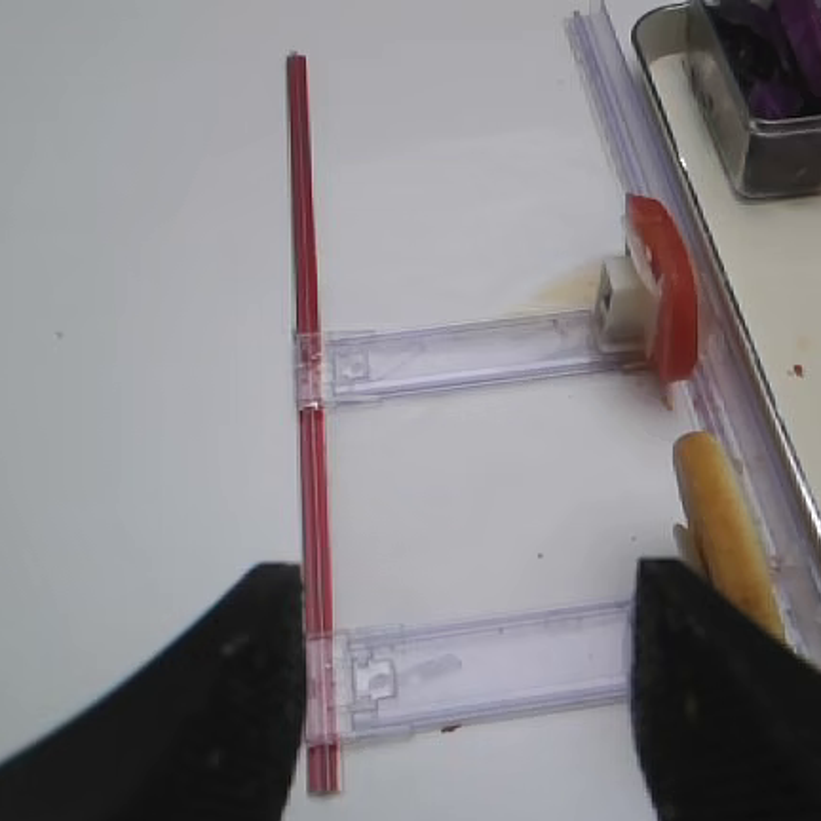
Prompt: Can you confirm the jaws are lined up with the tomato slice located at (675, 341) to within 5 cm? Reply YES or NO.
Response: NO.

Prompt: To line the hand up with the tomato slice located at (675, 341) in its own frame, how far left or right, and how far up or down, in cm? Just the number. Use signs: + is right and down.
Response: 8.3, 3.5

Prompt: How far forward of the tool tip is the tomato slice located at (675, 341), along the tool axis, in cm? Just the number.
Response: 24.0

